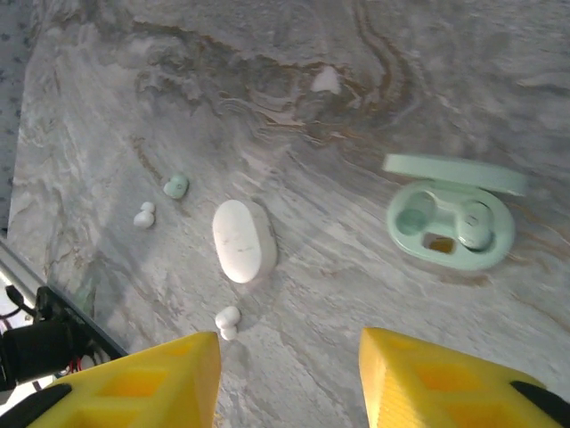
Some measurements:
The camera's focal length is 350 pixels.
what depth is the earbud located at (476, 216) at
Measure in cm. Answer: 16.2 cm
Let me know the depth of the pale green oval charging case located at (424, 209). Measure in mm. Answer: 180 mm
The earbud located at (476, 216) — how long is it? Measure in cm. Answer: 2.3 cm
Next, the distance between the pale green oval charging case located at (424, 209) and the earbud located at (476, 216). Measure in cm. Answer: 2.5 cm
